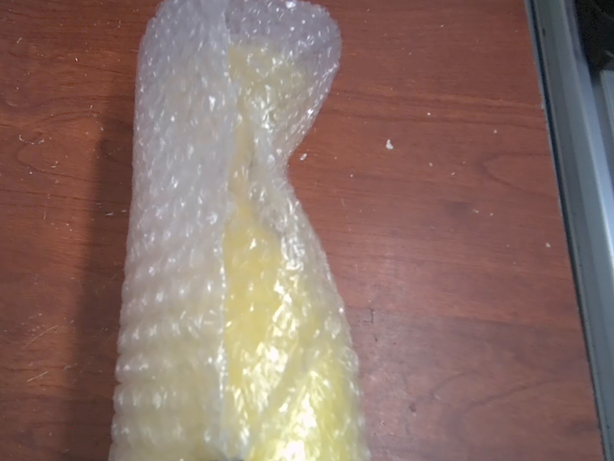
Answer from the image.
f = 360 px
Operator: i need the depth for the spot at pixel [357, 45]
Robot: Around 26.6 centimetres.
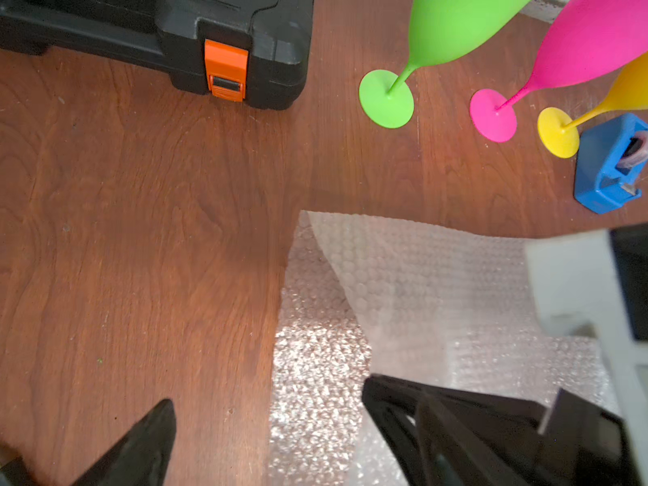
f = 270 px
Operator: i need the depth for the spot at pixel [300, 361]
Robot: Around 25.6 centimetres.
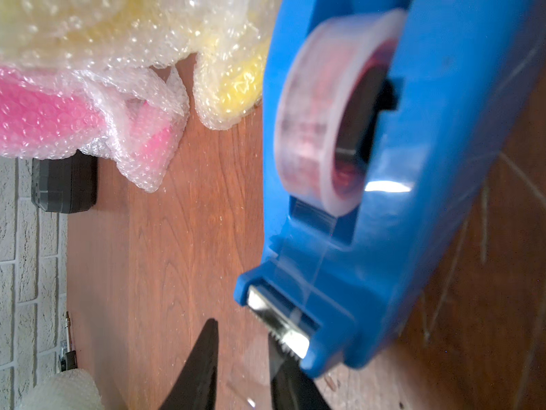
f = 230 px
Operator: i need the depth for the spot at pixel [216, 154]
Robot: Around 15.8 centimetres.
